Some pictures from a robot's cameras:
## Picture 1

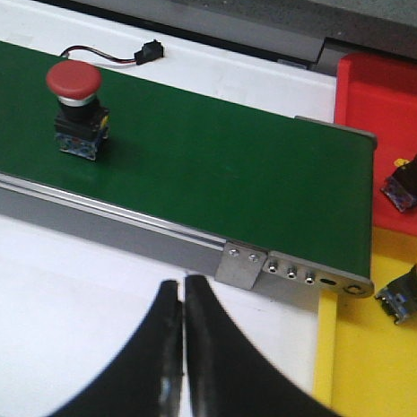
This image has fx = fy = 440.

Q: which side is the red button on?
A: Left.
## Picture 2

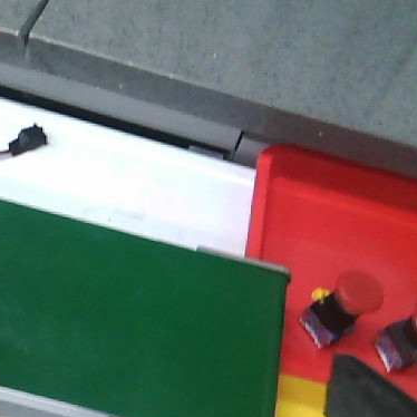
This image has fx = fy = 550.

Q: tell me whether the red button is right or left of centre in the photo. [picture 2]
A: Right.
